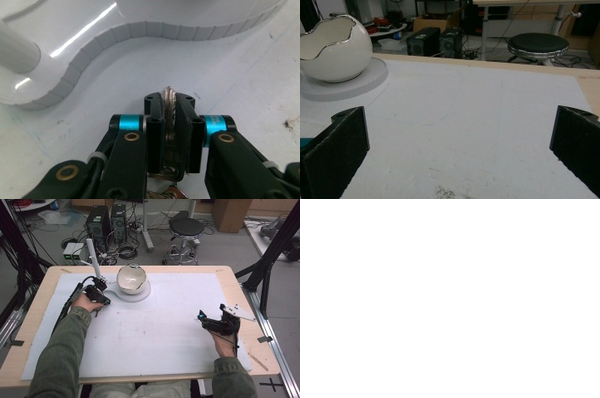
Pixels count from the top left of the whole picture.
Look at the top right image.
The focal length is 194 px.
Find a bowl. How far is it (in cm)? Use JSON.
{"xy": [332, 50], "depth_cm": 29.4}
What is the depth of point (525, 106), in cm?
28.6
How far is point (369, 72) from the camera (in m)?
0.376
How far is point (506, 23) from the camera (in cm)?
181.2
